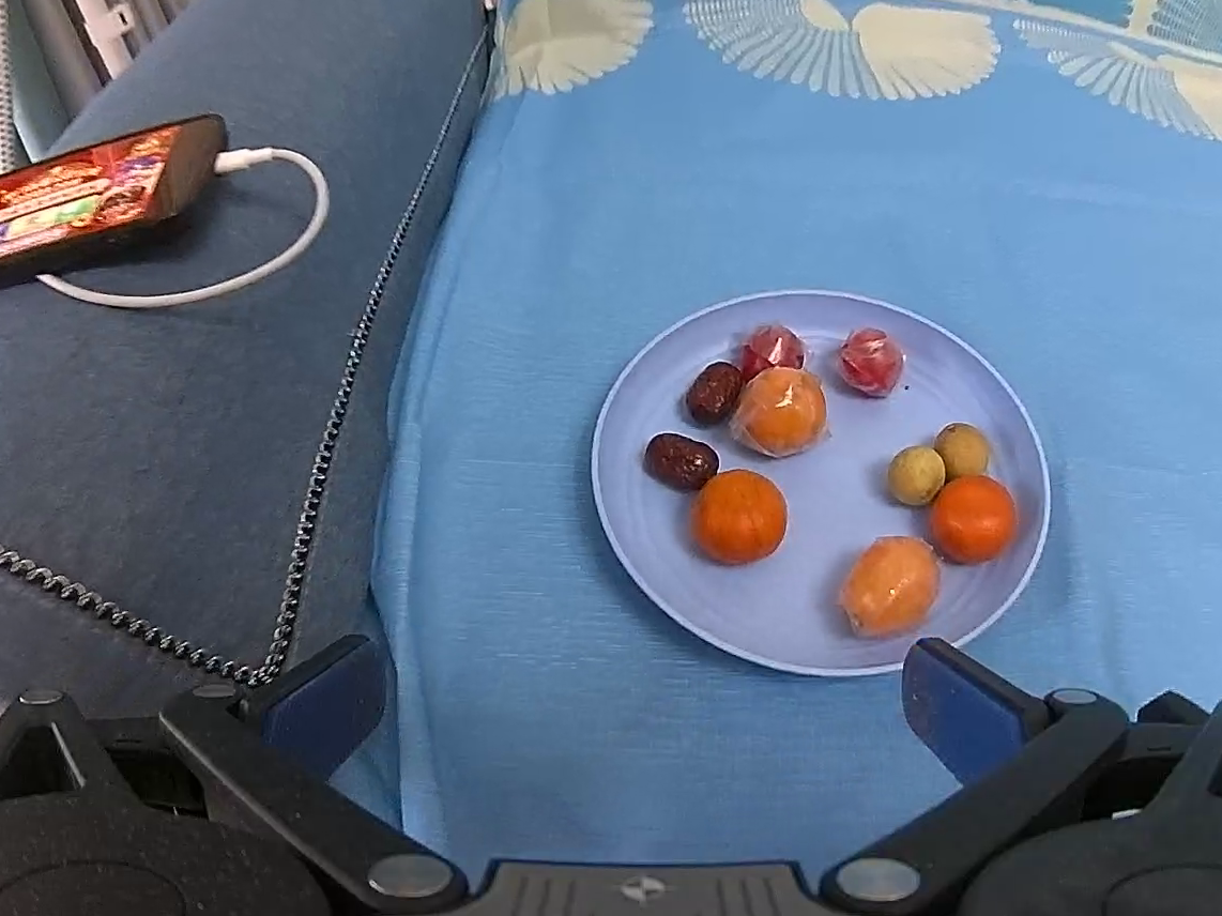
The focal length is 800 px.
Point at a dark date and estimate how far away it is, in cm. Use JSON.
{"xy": [711, 400], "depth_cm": 36.1}
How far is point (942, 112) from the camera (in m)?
0.527
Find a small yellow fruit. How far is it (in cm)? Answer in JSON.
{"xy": [918, 468], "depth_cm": 32.9}
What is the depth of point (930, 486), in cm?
32.8
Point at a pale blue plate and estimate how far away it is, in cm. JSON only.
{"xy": [776, 613], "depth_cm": 31.4}
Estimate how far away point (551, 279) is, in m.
0.437
